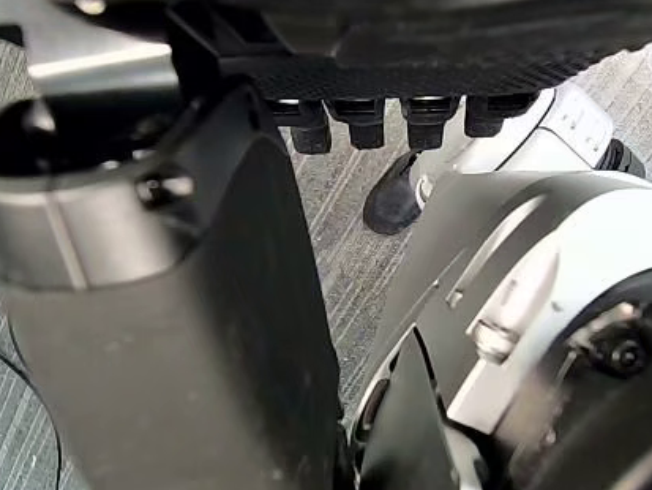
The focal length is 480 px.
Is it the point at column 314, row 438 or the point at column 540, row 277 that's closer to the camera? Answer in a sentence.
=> Comparing the point at column 314, row 438 with the point at column 540, row 277, the nearer to the camera is the point at column 314, row 438.
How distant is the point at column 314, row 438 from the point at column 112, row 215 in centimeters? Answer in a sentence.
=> The segment joining the point at column 112, row 215 and the point at column 314, row 438 has a length of 4.1 cm.
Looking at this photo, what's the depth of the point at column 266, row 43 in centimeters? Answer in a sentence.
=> As far as I can tell, the point at column 266, row 43 is 6.8 cm from the camera.
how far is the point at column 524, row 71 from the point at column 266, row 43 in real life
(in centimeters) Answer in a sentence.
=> The distance of the point at column 266, row 43 from the point at column 524, row 71 is about 4.1 cm.
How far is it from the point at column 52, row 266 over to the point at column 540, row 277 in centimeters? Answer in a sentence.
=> The distance from the point at column 52, row 266 to the point at column 540, row 277 is 8.5 cm.
